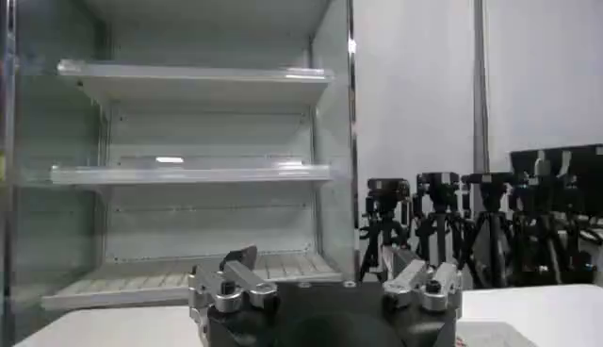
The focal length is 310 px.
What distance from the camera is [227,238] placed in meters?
1.375

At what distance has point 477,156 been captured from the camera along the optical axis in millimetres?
1904

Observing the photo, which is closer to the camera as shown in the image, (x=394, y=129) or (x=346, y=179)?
(x=346, y=179)

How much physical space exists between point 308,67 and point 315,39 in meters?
0.129

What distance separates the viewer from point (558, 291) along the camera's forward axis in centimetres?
70.0

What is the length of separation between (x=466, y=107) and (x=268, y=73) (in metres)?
1.385

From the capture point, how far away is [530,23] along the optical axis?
6.666ft

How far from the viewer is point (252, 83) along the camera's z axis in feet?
3.831

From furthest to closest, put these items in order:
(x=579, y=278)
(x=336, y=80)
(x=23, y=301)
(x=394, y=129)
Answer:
(x=394, y=129)
(x=579, y=278)
(x=336, y=80)
(x=23, y=301)

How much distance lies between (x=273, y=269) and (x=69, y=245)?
0.724 m

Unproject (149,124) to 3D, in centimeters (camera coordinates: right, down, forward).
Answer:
(-67.8, -23.3, 137.0)

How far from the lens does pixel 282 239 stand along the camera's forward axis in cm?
141.9

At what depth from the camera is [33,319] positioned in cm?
87.3

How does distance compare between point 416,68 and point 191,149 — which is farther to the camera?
point 416,68

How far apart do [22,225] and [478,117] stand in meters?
2.211

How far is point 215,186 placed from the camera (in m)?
1.383

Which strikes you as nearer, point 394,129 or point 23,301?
point 23,301

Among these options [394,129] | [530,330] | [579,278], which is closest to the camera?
[530,330]

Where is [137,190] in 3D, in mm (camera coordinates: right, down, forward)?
(-704, 52, 1318)

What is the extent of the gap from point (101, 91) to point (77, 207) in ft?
1.491

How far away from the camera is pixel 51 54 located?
1008 millimetres

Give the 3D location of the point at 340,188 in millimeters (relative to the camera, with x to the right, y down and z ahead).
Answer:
(134, 37, 1096)

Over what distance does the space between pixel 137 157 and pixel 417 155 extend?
58.24 inches
